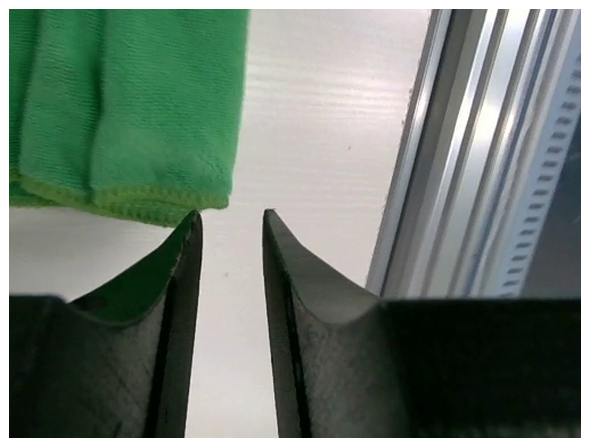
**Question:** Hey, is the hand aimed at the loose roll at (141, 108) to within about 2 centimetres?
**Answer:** No

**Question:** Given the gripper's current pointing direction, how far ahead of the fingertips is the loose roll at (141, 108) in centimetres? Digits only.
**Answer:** 3.7

